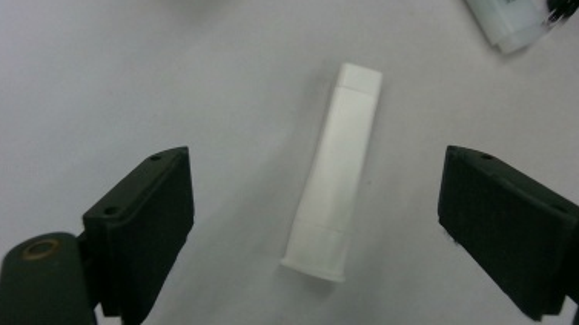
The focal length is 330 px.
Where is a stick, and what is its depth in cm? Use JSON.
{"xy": [337, 177], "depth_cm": 14.1}
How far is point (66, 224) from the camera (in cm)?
14.1
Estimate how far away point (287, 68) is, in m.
0.163
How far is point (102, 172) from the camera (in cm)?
14.6
